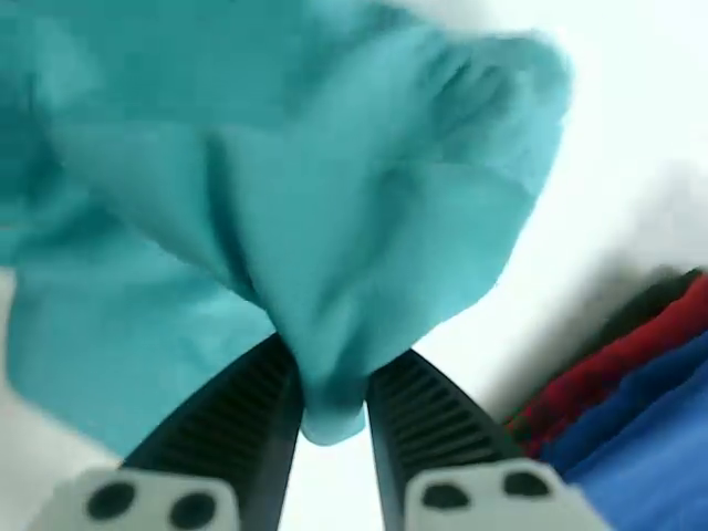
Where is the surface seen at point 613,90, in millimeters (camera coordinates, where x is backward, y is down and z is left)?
(-225, -79, -111)

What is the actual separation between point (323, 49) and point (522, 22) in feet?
0.299

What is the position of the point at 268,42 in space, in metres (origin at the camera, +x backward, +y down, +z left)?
(-0.187, -0.084, 0.036)

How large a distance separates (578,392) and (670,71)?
0.153 meters

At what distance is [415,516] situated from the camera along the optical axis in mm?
72

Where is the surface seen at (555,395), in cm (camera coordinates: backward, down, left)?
(-24.0, 6.2, -9.1)

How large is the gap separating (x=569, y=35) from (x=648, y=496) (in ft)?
0.649

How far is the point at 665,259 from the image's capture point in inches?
9.55

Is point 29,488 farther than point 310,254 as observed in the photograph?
Yes

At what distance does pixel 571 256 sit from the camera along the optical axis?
237mm

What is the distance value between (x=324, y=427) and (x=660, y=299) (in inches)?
7.72

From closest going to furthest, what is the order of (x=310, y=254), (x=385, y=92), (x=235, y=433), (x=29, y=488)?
(x=235, y=433)
(x=310, y=254)
(x=385, y=92)
(x=29, y=488)

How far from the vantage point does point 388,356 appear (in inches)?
4.72

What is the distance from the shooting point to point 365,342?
120 mm

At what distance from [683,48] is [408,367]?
0.693ft

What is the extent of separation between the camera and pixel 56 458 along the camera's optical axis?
0.232m

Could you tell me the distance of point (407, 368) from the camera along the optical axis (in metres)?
0.116

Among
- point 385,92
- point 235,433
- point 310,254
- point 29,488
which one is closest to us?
point 235,433

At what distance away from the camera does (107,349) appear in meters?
0.213

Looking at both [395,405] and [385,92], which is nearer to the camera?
[395,405]

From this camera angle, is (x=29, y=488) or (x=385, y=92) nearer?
(x=385, y=92)

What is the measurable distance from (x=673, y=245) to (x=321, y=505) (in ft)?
0.706

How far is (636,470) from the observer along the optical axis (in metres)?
0.201
